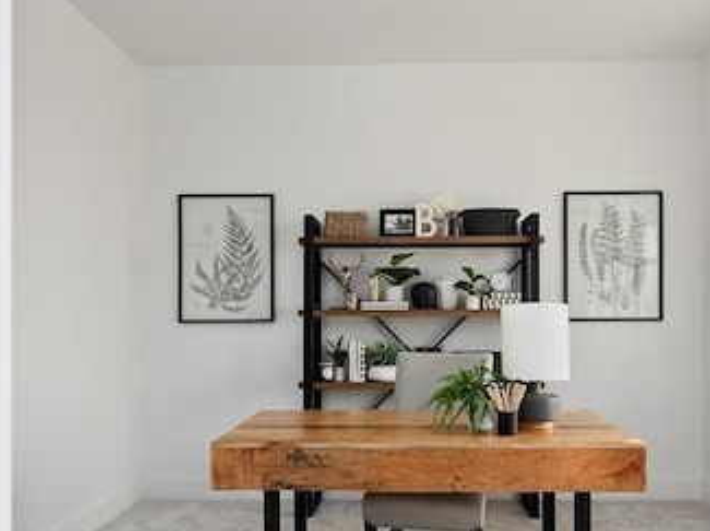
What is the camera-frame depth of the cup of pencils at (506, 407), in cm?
218.0
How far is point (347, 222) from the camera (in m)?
3.914
